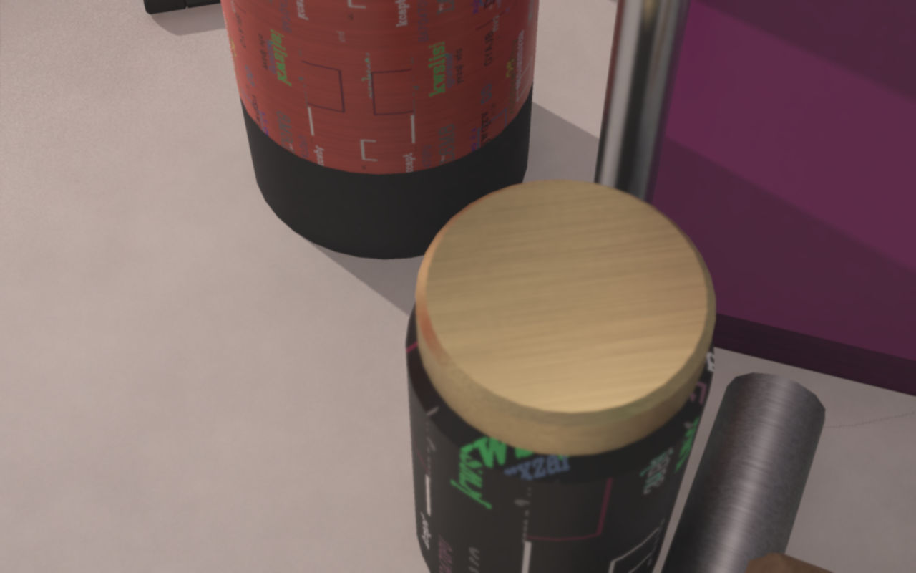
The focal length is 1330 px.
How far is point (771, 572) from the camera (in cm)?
31.4
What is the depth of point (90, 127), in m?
0.43
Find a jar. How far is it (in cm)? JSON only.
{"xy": [555, 381], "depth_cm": 24.8}
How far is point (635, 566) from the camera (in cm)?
30.8
